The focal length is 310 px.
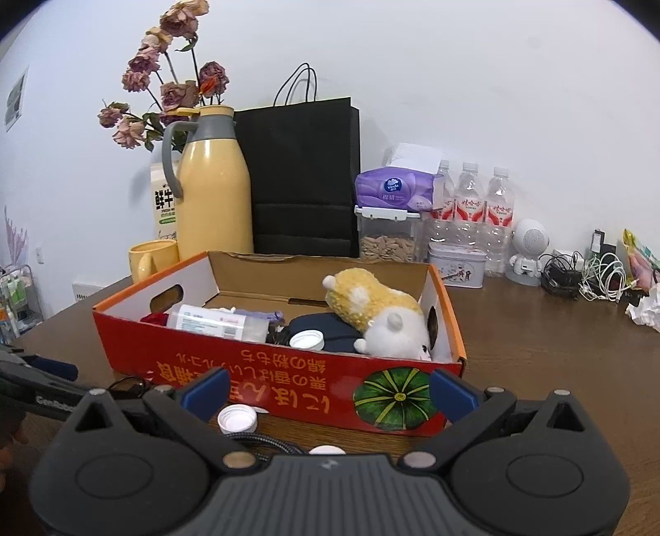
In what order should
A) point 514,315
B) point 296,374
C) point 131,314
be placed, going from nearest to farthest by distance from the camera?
point 296,374 < point 131,314 < point 514,315

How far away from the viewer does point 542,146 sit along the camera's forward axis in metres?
0.477

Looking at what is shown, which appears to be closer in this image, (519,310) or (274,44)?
(519,310)

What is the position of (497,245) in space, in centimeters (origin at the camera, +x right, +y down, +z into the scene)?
(33.1, -10.5, 54.0)

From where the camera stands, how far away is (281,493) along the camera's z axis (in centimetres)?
4.6

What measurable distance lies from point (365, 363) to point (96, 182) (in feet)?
3.686

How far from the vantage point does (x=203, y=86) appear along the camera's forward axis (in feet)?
1.270

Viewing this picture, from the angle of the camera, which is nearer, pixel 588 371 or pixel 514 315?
pixel 588 371

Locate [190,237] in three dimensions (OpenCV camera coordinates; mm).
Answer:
(-230, -99, 460)

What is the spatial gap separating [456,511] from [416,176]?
0.483m

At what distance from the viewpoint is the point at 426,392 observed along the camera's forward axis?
18.3 cm

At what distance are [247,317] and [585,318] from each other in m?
0.510

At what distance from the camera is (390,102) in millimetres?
532

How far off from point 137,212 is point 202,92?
21.69 inches

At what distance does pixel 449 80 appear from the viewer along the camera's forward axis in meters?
0.481

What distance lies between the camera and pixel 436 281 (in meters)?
0.320

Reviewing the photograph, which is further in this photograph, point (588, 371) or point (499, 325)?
point (499, 325)

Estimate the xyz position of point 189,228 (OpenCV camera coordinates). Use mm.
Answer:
(-231, -113, 454)

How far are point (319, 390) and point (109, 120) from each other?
2.480 ft

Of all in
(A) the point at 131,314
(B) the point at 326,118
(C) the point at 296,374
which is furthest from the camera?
(B) the point at 326,118

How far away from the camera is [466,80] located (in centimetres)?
47.1

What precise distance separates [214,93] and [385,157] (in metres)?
0.347

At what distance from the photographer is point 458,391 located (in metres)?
0.102
